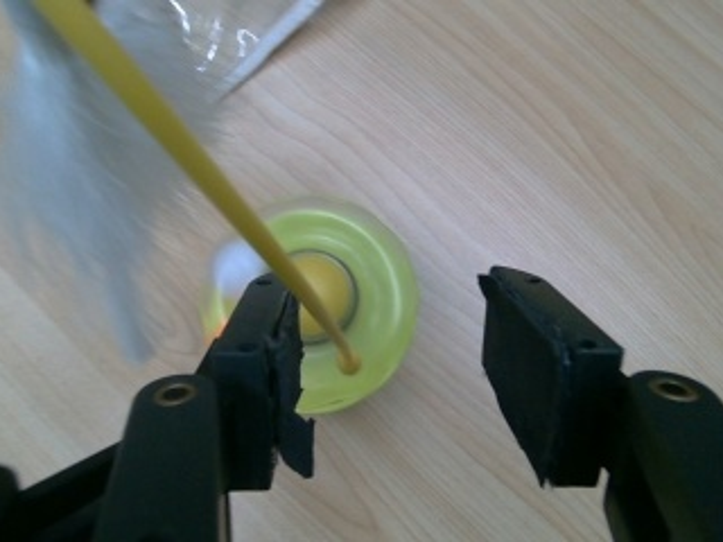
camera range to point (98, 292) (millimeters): 232
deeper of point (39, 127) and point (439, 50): point (439, 50)
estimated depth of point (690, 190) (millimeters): 285
